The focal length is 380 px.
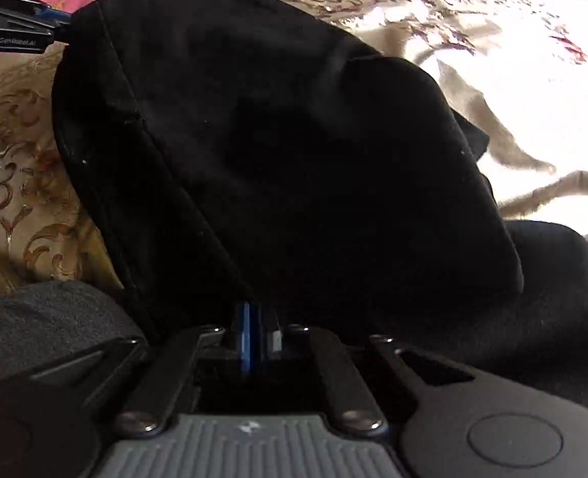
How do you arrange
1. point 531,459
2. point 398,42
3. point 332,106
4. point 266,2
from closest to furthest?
1. point 531,459
2. point 332,106
3. point 266,2
4. point 398,42

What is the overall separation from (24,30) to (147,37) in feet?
0.320

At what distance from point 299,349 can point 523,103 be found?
37.9 cm

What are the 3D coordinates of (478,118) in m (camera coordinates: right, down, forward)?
(0.164, -0.101, 0.293)

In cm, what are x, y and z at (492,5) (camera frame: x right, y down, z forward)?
(32.5, -35.4, 45.6)

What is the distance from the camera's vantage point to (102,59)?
0.217 metres

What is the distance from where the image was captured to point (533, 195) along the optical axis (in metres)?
0.262

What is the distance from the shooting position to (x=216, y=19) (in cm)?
25.7

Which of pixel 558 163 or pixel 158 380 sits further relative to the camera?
pixel 558 163

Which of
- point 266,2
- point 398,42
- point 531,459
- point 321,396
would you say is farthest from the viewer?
point 398,42

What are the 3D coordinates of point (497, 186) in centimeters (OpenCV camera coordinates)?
(15.8, -3.7, 26.3)

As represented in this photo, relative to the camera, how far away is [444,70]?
31.3 centimetres

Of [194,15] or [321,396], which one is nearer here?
[321,396]

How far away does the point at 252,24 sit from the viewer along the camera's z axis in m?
0.258

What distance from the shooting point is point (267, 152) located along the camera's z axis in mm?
220

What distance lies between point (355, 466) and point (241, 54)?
0.259 m

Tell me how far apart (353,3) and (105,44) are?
29.2cm

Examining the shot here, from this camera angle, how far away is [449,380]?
0.071 metres

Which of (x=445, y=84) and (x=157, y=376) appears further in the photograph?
(x=445, y=84)

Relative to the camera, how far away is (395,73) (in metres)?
0.221

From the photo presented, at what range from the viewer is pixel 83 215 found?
0.753ft

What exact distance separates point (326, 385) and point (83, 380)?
0.151ft
